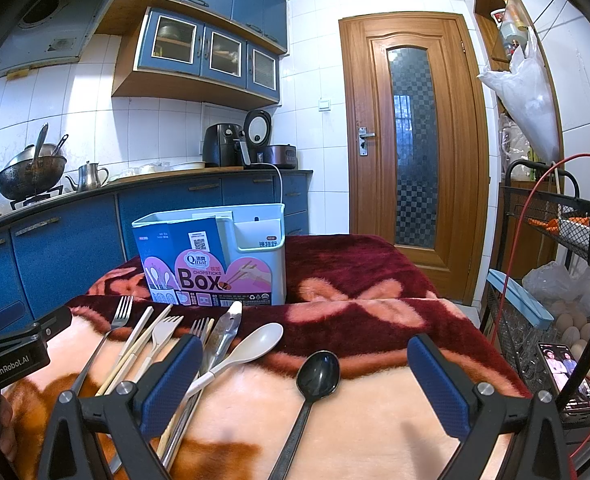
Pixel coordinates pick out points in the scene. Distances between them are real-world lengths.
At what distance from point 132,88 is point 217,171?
706 mm

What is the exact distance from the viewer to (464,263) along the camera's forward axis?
1230 mm

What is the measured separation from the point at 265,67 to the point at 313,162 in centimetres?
77.8

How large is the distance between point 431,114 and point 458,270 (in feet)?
3.090

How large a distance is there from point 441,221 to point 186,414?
148.8cm

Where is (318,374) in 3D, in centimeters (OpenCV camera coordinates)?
(1.5, 8.9, 14.8)

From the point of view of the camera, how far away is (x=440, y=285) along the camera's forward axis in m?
1.331

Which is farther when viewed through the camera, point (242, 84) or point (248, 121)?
point (248, 121)

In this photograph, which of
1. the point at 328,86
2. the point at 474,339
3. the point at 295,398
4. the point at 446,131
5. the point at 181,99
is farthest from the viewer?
the point at 328,86

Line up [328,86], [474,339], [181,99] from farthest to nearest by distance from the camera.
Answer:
[328,86]
[181,99]
[474,339]

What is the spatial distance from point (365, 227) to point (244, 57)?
1334 mm

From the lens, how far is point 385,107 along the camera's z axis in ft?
4.151

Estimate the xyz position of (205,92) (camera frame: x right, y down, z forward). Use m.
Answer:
(-0.528, -0.882, 1.220)

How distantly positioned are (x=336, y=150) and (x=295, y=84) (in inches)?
23.48

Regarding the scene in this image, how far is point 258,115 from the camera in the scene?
1540 millimetres

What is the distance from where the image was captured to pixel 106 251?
603 mm

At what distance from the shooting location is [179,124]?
127.3 cm

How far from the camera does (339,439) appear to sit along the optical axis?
0.349 feet

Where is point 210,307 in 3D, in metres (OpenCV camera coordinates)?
(-0.101, 0.078, 0.275)

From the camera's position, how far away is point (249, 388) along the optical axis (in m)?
0.152

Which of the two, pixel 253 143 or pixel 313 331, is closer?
pixel 313 331

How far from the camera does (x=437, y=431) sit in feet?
0.317

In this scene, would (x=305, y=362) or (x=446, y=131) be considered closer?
(x=305, y=362)
